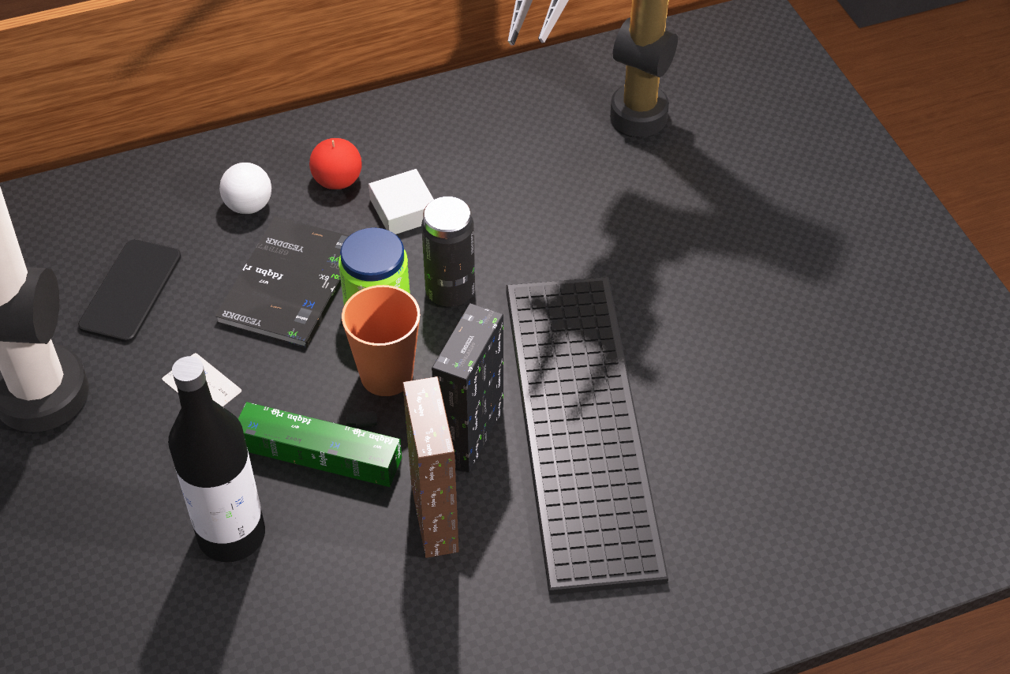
1. camera to the cup located at (383, 324) distance pls
1.81 meters
2. From where the camera is, is the box located at (432, 466) the more distant one compared to the spot at pixel (564, 18)? Answer yes or no.
no
3. need distance the box located at (432, 466) to the ball located at (245, 188)
0.58 meters
4. Which one is closer to the lens, the spot at pixel (408, 147) or the spot at pixel (464, 389), in this image?
the spot at pixel (464, 389)
5. Guess how far the ball located at (245, 188) is from the lens.
1.95 meters
